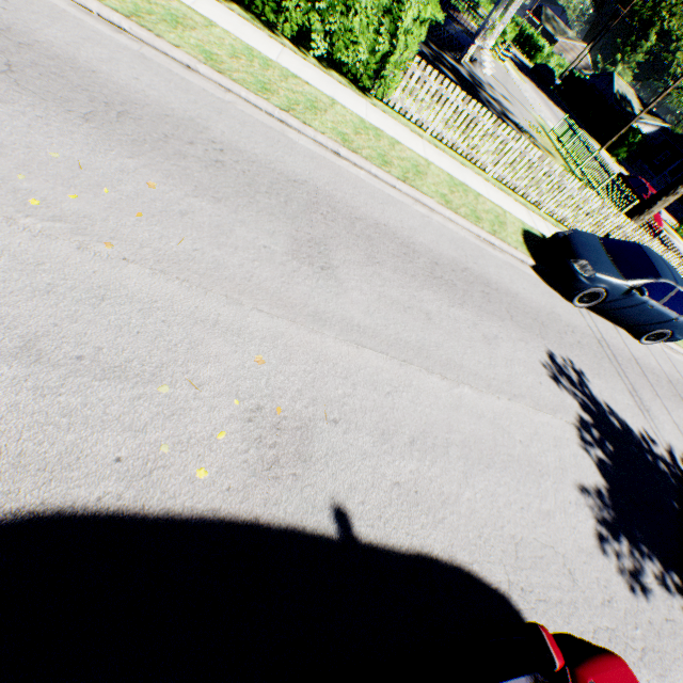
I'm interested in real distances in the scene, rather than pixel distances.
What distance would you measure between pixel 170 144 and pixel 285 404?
12.5 feet

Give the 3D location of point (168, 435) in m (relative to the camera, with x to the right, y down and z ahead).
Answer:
(-1.39, 0.76, 2.73)

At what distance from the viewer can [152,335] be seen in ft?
10.1

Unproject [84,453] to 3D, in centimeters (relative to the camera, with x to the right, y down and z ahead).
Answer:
(-182, 79, 242)

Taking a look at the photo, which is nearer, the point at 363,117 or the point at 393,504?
the point at 393,504

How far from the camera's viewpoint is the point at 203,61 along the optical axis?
578 cm

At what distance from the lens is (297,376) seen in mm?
3602

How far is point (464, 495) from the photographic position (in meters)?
3.87

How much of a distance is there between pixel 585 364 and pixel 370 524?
6463 millimetres

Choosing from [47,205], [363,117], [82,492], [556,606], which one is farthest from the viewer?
[363,117]

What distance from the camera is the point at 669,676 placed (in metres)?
3.99

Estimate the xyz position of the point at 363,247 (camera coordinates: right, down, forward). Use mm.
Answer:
(349, -1505, 5441)

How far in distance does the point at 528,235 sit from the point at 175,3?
9490 millimetres

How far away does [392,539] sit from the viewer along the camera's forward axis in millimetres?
3195

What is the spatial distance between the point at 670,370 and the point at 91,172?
13899mm

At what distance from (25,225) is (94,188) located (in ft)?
2.71

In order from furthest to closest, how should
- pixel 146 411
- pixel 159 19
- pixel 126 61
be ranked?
1. pixel 159 19
2. pixel 126 61
3. pixel 146 411

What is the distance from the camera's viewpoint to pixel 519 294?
24.4 feet

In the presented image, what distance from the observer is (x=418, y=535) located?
335 cm

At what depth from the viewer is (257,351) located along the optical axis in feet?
11.5

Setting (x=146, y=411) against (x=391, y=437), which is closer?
(x=146, y=411)

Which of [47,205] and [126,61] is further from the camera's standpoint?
[126,61]

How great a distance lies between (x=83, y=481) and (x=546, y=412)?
6.05 metres
